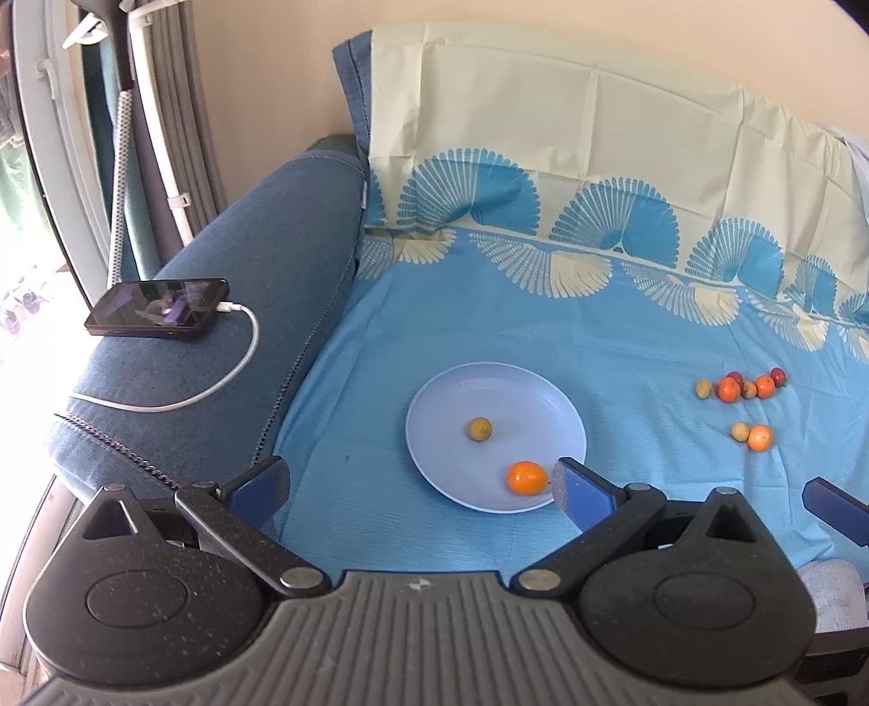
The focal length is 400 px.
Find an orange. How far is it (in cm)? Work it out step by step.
Location: (527, 478)
Edges: (526, 496), (529, 461)
Apparent size = sqrt((529 - 526)**2 + (496 - 461)**2) = 35 px
True size ~ 3.4 cm
Depth = focal length * true size / apparent size = 400 * 3.4 / 35 = 38.9 cm
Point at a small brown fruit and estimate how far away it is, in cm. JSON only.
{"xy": [479, 429], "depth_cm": 42.7}
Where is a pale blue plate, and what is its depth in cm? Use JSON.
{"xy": [451, 397], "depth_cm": 46.9}
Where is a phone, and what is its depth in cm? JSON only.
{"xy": [158, 308], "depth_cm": 32.4}
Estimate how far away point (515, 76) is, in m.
0.549
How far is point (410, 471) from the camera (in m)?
0.409
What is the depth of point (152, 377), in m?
0.285
